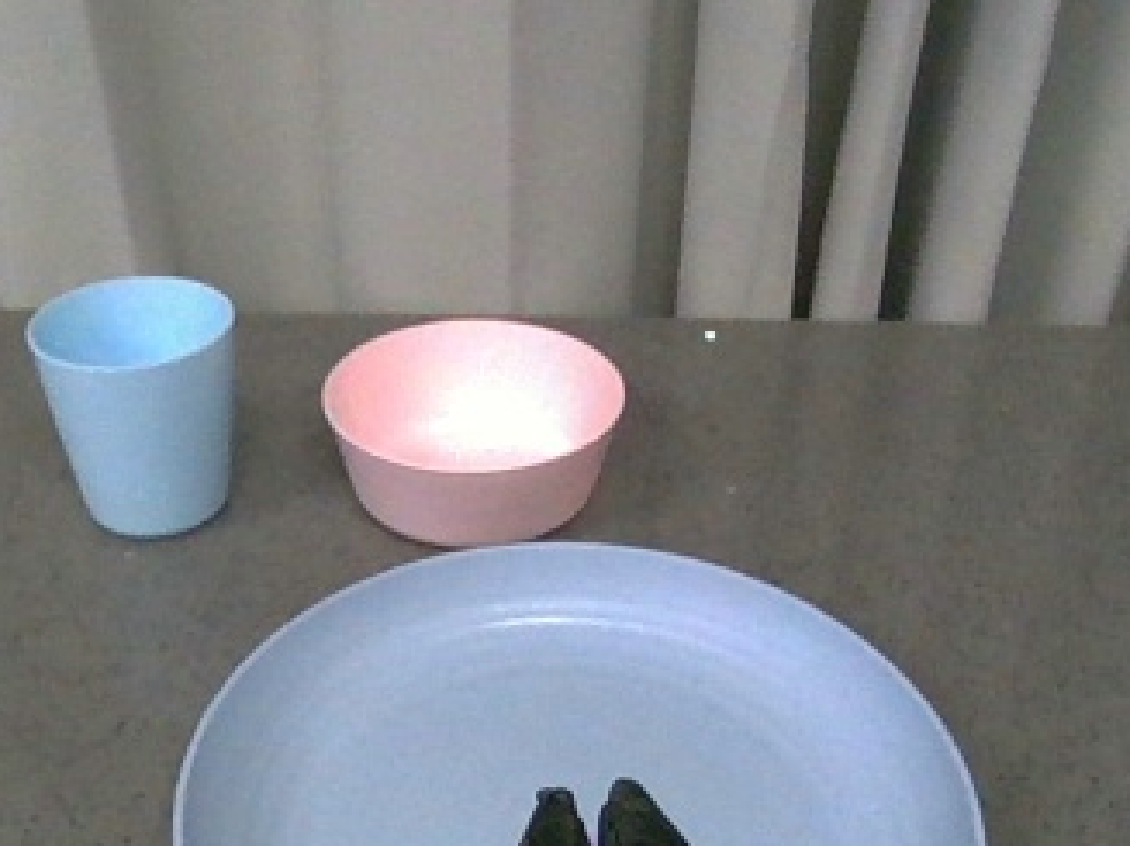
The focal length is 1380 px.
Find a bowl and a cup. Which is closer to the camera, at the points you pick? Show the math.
Bowl: pixel (471, 426), depth: about 60.5 cm
Cup: pixel (174, 447), depth: about 52.6 cm
Compare the depths: 52.6 < 60.5
Answer: cup
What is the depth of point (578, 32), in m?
0.644
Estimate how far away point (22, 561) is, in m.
0.543
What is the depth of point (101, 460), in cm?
52.7
